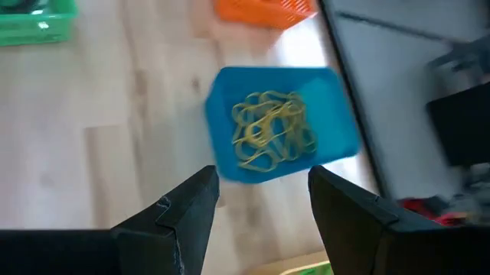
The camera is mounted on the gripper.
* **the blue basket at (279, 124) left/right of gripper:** Right.
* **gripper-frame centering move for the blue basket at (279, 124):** 40 mm right and 55 mm down.
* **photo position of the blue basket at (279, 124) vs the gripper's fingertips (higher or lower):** Higher.
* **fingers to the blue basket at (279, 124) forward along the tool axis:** 245 mm.
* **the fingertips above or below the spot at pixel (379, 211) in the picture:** Above.
